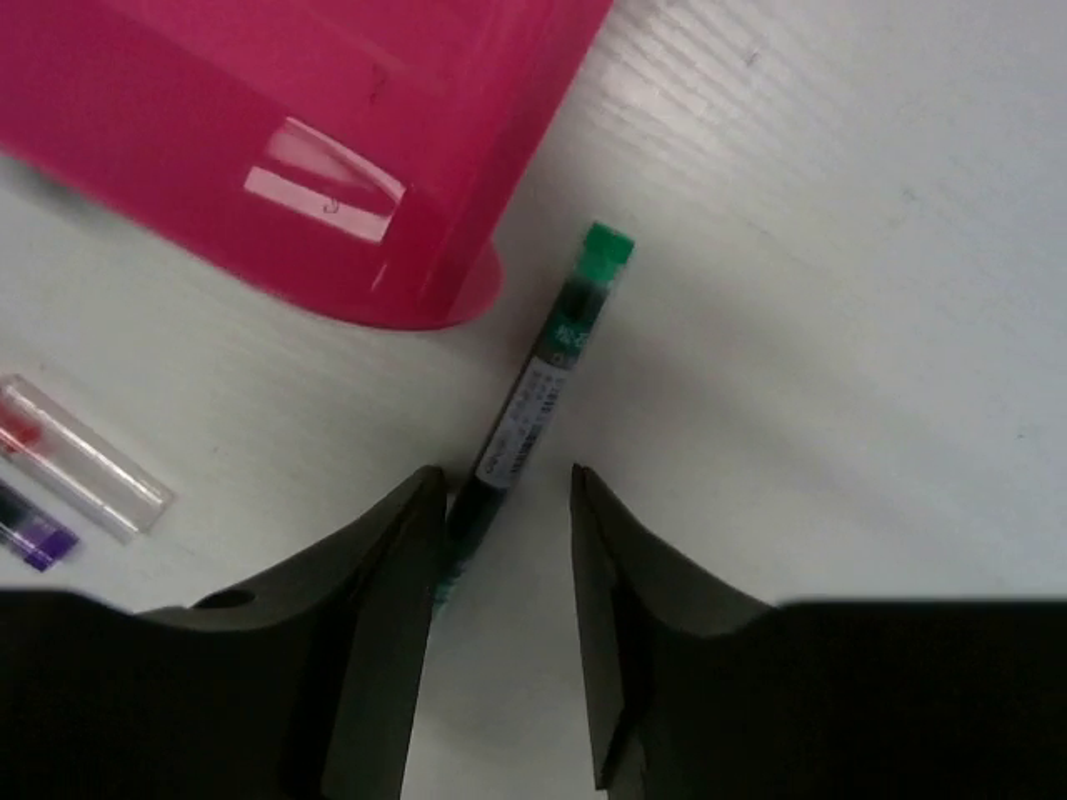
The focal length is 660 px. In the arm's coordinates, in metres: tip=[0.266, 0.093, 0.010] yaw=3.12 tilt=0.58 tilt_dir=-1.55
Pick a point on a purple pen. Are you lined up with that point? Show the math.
Purple pen: pixel (30, 534)
Going straight down, the gripper lands at: (506, 482)
Gap right in the picture ≈ -0.115 m
Gap up in the picture ≈ -0.015 m
Picture right, in the arm's axes = (cos(yaw), sin(yaw)) = (cos(3.12), sin(3.12)) = (-1.000, 0.022)
Picture up, in the arm's axes = (-sin(yaw), cos(yaw)) = (-0.022, -1.000)
Move = gap right * picture right + gap up * picture up = -0.115 * (-1.000, 0.022) + (-0.015) * (-0.022, -1.000) = (0.115, 0.012) m
New position = tip + move = (0.266, 0.093) + (0.115, 0.012) = (0.381, 0.105) m
Distance to move = sqrt(0.115^2 + 0.012^2) = 0.116 m
Lined up (within 0.02 m)? 0.116 >= 0.02, so no
